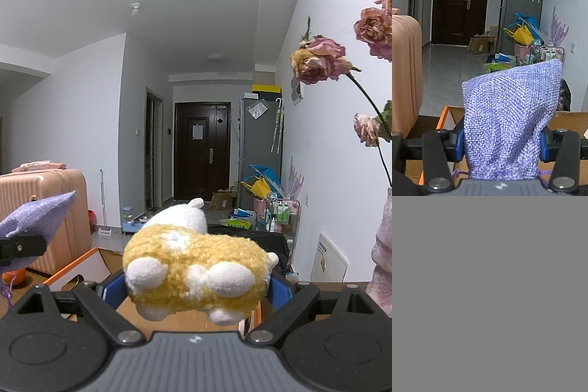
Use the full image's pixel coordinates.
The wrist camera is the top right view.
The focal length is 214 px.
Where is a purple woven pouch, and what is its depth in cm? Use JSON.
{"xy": [508, 120], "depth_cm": 12.0}
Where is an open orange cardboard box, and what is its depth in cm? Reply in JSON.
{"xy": [571, 120], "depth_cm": 43.9}
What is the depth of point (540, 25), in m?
2.839
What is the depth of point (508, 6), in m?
2.823
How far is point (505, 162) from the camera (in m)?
0.108
